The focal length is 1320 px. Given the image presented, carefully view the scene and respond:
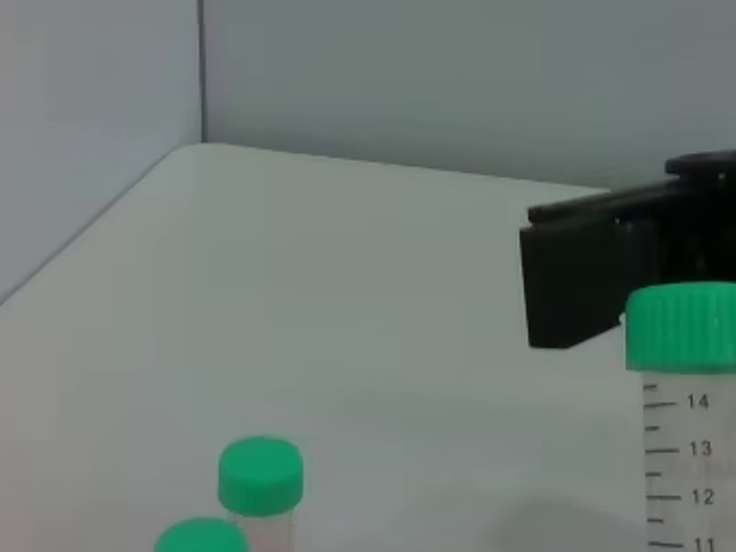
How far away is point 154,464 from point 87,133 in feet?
0.74

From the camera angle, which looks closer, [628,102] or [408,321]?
[408,321]

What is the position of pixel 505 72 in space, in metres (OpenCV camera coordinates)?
(0.080, -0.119, 0.767)

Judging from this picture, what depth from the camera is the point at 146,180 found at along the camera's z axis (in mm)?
749

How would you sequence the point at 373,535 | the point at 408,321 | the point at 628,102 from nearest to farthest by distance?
the point at 373,535 < the point at 408,321 < the point at 628,102

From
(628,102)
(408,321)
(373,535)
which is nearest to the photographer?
(373,535)

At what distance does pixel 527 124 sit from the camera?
778 mm

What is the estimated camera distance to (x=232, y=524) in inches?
11.64

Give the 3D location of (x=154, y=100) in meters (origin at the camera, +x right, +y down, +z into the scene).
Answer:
(-0.120, -0.099, 0.747)

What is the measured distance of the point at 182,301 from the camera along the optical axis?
627 mm

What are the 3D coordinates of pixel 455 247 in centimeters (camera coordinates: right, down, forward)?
(4.6, -1.5, 69.6)

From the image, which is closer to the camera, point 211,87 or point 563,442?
point 563,442

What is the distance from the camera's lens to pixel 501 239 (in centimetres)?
71.0

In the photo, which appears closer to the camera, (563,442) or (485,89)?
(563,442)

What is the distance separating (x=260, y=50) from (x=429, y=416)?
0.32 m

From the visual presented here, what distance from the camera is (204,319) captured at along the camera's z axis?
61.3 centimetres

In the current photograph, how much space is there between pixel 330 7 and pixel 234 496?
0.50 m

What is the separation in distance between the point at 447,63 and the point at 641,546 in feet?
1.21

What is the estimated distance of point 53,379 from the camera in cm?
56.0

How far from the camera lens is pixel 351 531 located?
0.48 meters

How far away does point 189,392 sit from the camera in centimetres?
55.8

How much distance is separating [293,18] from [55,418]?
1.087 ft

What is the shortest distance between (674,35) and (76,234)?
34.5 cm
